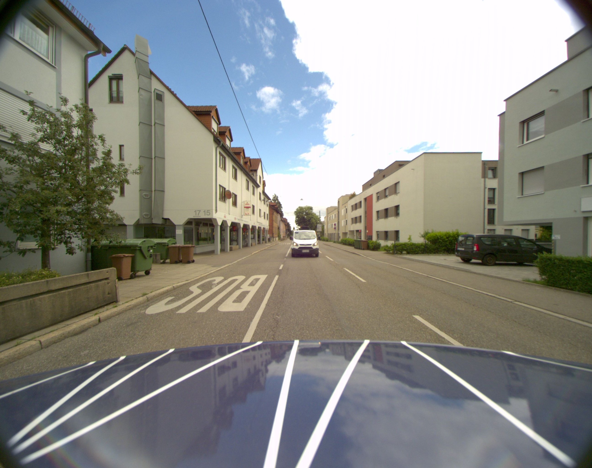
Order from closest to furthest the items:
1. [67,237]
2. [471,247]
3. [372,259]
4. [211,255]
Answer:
[67,237]
[471,247]
[372,259]
[211,255]

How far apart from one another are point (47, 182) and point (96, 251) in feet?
11.0

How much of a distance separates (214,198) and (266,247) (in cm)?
1196

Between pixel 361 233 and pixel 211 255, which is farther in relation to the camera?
pixel 361 233

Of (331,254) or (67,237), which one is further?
(331,254)

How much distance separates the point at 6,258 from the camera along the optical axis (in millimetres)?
5538

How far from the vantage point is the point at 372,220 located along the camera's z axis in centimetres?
3345

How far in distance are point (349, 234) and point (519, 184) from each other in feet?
123

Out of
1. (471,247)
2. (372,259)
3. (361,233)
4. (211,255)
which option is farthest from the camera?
(361,233)

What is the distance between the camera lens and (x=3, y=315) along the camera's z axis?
9.62 ft

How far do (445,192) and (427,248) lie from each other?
7245 mm

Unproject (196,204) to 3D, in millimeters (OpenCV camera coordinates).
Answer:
(-7707, -2418, 15883)

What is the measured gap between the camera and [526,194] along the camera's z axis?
11168mm

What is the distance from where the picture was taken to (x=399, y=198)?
80.7 feet

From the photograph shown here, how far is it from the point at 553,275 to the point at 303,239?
38.3 feet

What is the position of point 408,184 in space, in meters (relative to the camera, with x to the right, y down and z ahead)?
(12.15, -5.61, 22.60)

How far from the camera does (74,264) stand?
7212mm

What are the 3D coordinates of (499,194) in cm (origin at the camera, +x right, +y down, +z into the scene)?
(1323, -272, 1361)

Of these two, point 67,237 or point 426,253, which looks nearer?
point 67,237

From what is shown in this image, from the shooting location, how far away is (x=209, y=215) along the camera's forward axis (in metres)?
15.9

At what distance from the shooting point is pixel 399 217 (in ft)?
81.2

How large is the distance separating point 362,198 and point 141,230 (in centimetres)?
3354

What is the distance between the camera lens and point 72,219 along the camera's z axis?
559cm
